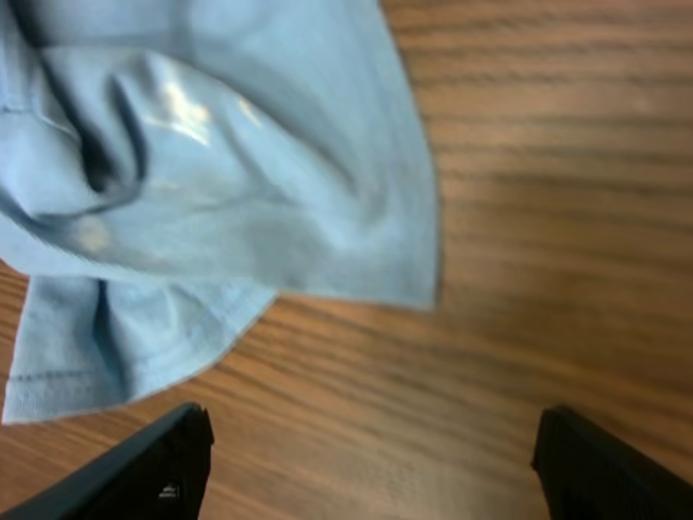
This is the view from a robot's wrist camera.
Of the spot at pixel (647, 122) and the spot at pixel (57, 309), the one farther from the camera is the spot at pixel (57, 309).
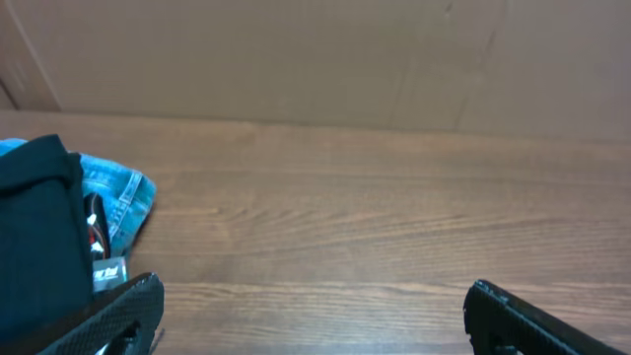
Of the spot at pixel (435, 104) and the spot at pixel (451, 230), the one farther from the camera is the spot at pixel (435, 104).
